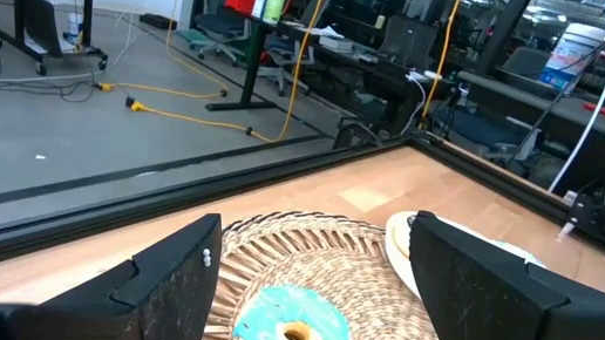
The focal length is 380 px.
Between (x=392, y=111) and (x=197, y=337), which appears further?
(x=392, y=111)

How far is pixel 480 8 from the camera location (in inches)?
93.24

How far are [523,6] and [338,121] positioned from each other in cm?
233.3

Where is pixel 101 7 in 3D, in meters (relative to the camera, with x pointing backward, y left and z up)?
(-3.675, 2.026, 1.636)

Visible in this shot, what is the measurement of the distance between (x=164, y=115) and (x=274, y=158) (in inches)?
31.32

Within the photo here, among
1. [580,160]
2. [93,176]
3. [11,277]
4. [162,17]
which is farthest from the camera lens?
[162,17]

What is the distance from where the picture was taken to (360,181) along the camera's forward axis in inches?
22.80

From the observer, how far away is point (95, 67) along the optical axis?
2.821 meters

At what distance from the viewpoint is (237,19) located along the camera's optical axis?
2.707 m

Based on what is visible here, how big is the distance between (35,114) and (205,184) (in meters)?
2.108

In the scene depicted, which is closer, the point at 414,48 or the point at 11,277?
the point at 11,277

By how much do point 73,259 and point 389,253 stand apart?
11.60 inches

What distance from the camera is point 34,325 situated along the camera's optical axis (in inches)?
1.37

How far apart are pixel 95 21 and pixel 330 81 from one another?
8.025 feet

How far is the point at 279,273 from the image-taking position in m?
0.341

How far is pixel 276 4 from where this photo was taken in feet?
7.422

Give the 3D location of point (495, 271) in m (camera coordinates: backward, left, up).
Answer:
(-0.072, -0.036, -0.019)

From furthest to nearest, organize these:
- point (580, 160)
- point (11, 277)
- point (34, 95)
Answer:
1. point (34, 95)
2. point (580, 160)
3. point (11, 277)

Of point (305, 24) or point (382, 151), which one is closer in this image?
point (382, 151)

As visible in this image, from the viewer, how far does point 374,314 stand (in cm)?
33.3

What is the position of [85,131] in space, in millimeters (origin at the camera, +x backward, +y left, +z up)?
(-1993, 1185, 208)

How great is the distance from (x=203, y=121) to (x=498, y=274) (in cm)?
261.9

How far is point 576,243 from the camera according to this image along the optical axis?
0.628 m
